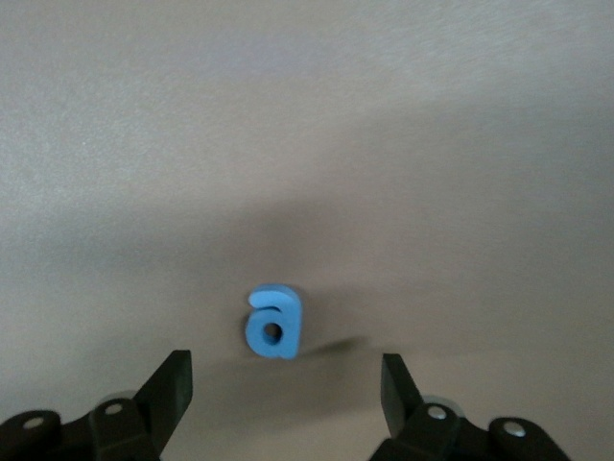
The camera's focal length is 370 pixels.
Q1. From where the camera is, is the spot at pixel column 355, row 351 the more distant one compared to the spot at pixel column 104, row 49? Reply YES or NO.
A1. YES

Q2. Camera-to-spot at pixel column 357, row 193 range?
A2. 15.6 cm

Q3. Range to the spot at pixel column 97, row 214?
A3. 16.1 cm

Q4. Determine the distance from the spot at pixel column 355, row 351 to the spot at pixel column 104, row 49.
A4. 16.6 cm

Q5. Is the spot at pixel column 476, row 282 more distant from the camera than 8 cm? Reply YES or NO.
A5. YES

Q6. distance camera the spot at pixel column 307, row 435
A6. 18.8 cm

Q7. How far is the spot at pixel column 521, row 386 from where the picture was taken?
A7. 17.9 cm

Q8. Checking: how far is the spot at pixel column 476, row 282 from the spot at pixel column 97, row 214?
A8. 17.0 cm

